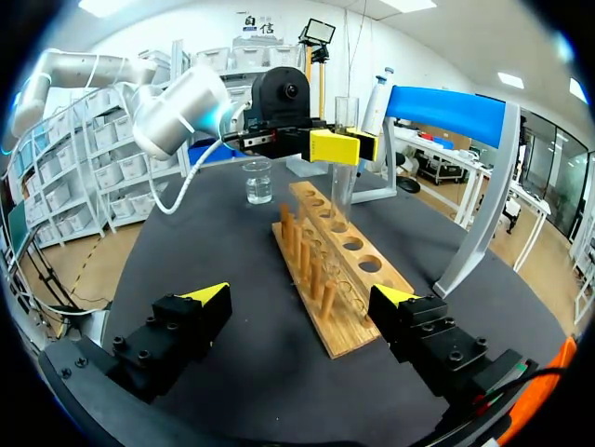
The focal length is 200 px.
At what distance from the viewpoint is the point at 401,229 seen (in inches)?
13.73

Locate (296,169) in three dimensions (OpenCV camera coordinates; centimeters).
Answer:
(-1.7, -14.9, 59.0)

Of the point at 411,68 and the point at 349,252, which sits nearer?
the point at 349,252

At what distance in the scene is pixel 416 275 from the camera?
0.248 meters

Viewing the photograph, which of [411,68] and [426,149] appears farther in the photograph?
[411,68]

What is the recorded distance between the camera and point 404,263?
0.893ft

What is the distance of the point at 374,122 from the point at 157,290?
455mm

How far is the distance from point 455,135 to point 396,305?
11.095 feet

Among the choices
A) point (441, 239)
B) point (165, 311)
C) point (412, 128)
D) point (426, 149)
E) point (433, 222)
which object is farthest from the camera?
point (412, 128)

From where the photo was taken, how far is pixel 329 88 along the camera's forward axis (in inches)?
83.10

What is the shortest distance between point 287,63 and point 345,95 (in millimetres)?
1113

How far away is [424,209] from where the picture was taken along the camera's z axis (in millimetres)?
412

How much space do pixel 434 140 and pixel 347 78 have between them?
139.7 centimetres

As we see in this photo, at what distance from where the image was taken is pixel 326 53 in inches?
56.17

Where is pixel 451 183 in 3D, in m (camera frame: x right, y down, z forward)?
(2.725, -0.611, 2.768)

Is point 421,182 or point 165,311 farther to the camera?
point 421,182

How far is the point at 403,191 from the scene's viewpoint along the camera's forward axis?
49.9 cm

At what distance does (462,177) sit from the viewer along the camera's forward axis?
284.0cm

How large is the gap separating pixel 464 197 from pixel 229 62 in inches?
97.64

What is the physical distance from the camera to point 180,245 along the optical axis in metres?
0.311

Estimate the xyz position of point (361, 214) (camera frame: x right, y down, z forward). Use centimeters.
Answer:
(12.4, -0.6, 39.6)

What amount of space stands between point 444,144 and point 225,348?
227.8 centimetres

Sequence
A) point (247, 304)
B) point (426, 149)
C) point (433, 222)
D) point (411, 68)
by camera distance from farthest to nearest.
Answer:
point (411, 68) → point (426, 149) → point (433, 222) → point (247, 304)
